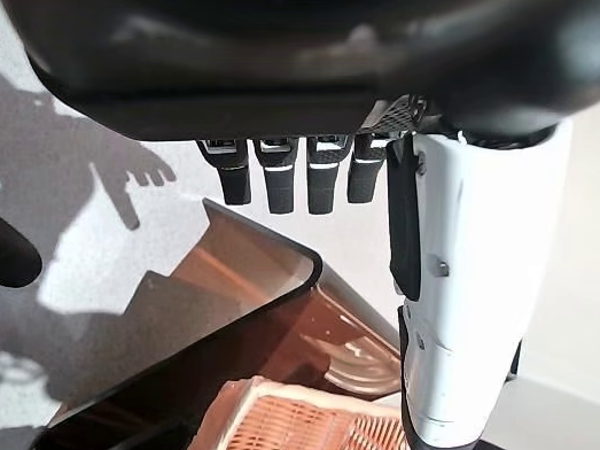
Query: Give me the range from the camera to pixel [295, 243]. [m] Reply in plain English.
Result: 0.34 metres, roughly.
Query: For this image, is the camera closer to pixel [330, 226] or not, when compared with pixel [104, 344]?
Result: no
Query: What's the distance from my viewpoint to pixel [583, 191] (m)? Reply in plain English.
Result: It's 1.04 metres away.
Query: Looking at this photo, what's the depth of pixel [593, 405] (m)? Reply in plain English.
Result: Estimated at 1.01 metres.
